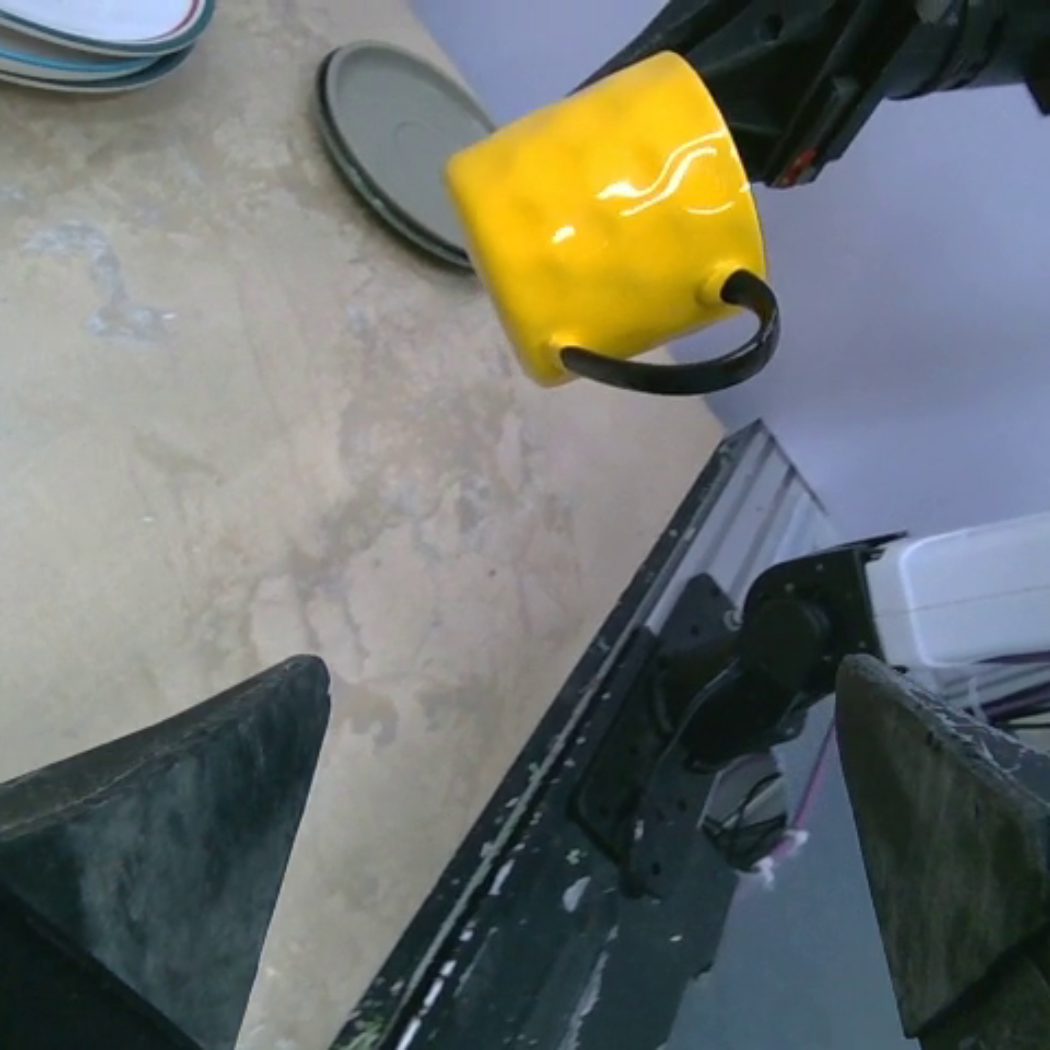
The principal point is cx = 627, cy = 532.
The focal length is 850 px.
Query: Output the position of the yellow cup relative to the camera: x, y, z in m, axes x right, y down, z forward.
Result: -0.006, -0.094, 0.251
